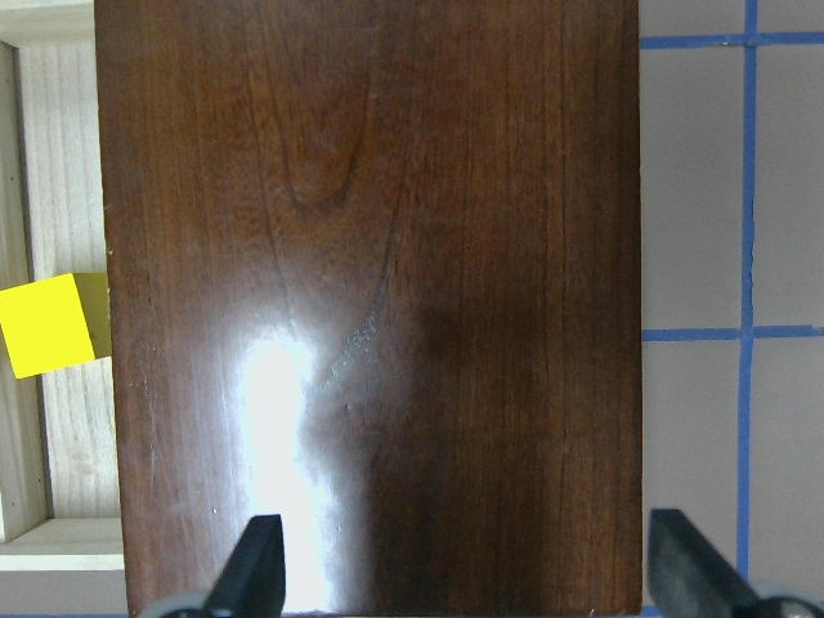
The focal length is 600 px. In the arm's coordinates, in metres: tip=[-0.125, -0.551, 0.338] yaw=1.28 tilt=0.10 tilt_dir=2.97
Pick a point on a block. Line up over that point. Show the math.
Block: at (53, 318)
Where the gripper would land: (446, 424)
Gap right in the image ≈ -0.218 m
Gap up in the image ≈ 0.054 m
Image right, in the arm's axes = (cos(yaw), sin(yaw)) = (cos(1.28), sin(1.28)) = (0.287, 0.958)
Image up, in the arm's axes = (-sin(yaw), cos(yaw)) = (-0.958, 0.287)
Move = gap right · image right + gap up · image up = -0.218 · (0.287, 0.958) + 0.054 · (-0.958, 0.287) = (-0.114, -0.193) m
Goal = tip + move = (-0.125, -0.551) + (-0.114, -0.193) = (-0.239, -0.744) m
Distance to move = √((-0.114)² + (-0.193)²) = 0.224 m
Lined up before the move (within 0.02 m)? 0.224 ≥ 0.02, so no
